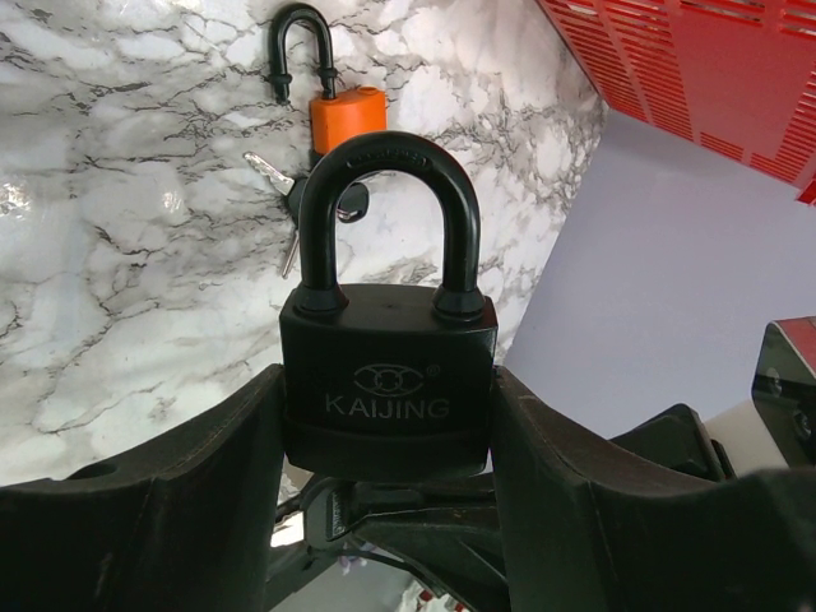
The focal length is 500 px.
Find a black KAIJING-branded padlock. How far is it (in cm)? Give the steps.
Pixel: (389, 362)
Endpoints: (388, 131), (388, 481)
Size in pixels = 481 − 131 = 350 px
Physical size ≈ 8.4 cm
Depth = focal length × physical size ÷ size in pixels = 500 × 8.4 ÷ 350 = 12.0 cm
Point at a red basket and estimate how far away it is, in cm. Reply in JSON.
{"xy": [718, 73], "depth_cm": 31.6}
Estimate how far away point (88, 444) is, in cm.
24.2
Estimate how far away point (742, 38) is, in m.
0.256
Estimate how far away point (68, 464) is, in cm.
23.8
